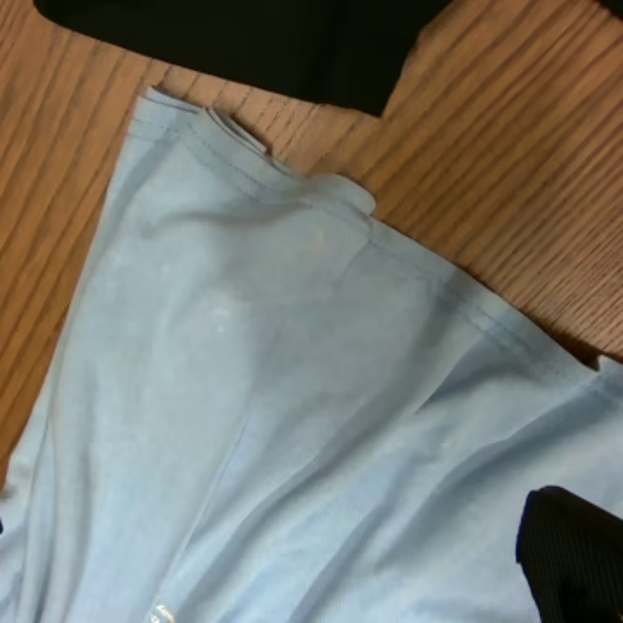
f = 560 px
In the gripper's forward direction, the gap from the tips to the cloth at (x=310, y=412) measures 15 centimeters.
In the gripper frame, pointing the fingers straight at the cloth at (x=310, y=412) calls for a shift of 2 centimeters right and 8 centimeters down.
